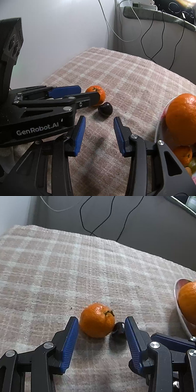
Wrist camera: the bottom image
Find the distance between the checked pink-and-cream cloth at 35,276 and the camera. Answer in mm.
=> 167
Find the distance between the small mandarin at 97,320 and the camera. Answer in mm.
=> 125
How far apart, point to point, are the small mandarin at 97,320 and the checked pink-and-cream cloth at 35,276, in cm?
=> 10.7
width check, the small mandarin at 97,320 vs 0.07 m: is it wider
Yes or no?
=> no
